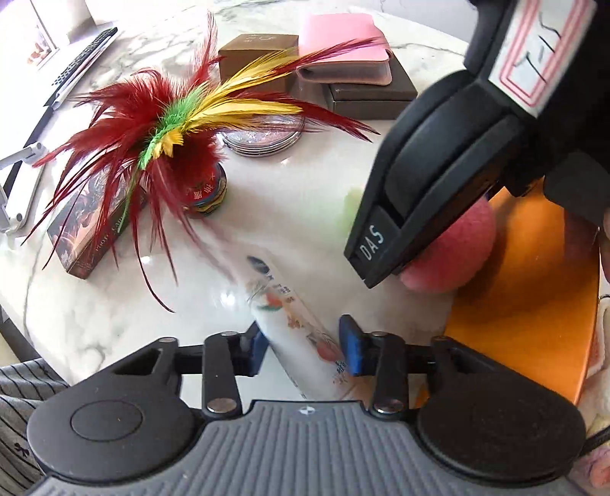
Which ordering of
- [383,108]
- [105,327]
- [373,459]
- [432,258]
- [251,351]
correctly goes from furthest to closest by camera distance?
[383,108]
[105,327]
[432,258]
[251,351]
[373,459]

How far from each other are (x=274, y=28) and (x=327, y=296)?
0.371 metres

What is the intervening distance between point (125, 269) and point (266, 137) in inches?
6.28

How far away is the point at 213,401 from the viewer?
61 mm

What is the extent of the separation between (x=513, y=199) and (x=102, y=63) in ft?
1.897

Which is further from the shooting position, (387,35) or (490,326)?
(387,35)

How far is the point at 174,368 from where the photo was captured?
3.14 inches

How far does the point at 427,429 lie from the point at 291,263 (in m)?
0.160

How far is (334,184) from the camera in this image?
22.2cm

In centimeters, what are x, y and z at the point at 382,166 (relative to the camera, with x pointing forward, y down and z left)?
(8.0, -2.6, -2.3)

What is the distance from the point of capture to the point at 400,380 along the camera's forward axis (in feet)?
0.234

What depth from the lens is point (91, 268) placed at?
19.2 centimetres

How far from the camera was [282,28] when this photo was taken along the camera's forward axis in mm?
306

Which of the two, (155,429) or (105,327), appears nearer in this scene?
(155,429)

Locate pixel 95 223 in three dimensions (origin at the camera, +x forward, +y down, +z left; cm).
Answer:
(17.9, -2.5, 16.7)

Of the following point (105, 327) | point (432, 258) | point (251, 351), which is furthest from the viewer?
point (105, 327)

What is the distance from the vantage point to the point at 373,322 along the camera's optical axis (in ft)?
0.612

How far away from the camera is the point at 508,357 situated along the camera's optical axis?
0.099 m

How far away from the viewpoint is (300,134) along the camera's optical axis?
0.230 meters

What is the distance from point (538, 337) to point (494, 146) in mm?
84

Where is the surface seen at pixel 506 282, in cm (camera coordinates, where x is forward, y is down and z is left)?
(12.7, 1.6, -11.0)

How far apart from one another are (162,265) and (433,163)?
0.649ft

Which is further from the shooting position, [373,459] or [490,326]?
[490,326]
